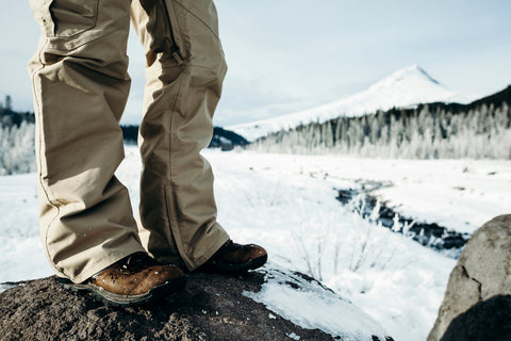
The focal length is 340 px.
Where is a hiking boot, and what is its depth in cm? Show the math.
Pixel: (131, 281)
Endpoints: (64, 287), (184, 276)
Apparent size = sqrt((184 - 64)^2 + (287 - 276)^2) = 121 px
Real size: about 25.2 cm
Depth = focal length * real size / apparent size = 340 * 25.2 / 121 = 70.8 cm
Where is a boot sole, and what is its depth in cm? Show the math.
Pixel: (127, 298)
Endpoints: (64, 288), (183, 288)
Apparent size = 183 - 64 = 119 px
Real size: about 24.8 cm
Depth = focal length * real size / apparent size = 340 * 24.8 / 119 = 70.9 cm
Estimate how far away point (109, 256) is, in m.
0.724
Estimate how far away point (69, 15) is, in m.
0.699
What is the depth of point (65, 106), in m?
0.707
